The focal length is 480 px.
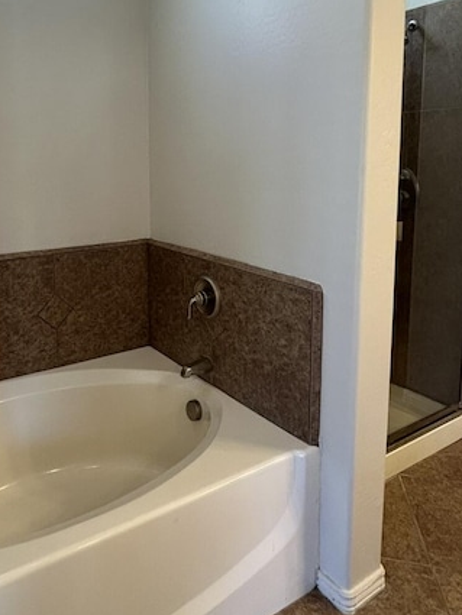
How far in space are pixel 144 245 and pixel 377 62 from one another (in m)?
1.22

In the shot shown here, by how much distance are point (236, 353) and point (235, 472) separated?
0.42 m

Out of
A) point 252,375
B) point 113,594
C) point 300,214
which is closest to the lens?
point 113,594

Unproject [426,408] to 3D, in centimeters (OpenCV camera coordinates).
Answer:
(85, 41, 245)

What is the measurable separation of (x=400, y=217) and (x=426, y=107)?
1.66 ft

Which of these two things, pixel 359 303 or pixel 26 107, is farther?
pixel 26 107

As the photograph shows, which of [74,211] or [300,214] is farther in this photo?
[74,211]

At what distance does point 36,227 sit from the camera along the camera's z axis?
1752 mm

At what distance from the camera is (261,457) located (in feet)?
4.74

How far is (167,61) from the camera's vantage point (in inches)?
68.7

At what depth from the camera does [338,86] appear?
1.20 meters

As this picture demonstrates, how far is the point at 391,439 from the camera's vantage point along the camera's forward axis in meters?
2.20

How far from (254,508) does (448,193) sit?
1640 mm

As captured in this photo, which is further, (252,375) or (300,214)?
(252,375)

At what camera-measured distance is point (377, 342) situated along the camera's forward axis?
54.0 inches

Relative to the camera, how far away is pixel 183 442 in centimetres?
187

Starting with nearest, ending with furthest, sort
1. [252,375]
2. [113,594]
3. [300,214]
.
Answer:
[113,594] → [300,214] → [252,375]

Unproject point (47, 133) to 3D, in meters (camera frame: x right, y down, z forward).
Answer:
(-0.70, -0.67, 1.68)

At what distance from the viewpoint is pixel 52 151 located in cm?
172

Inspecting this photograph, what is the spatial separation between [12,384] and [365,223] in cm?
135

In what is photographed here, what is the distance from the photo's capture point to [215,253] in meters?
1.72

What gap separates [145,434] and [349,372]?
3.01 feet

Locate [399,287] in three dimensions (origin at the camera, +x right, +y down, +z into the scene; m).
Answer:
(0.74, -0.12, 2.35)
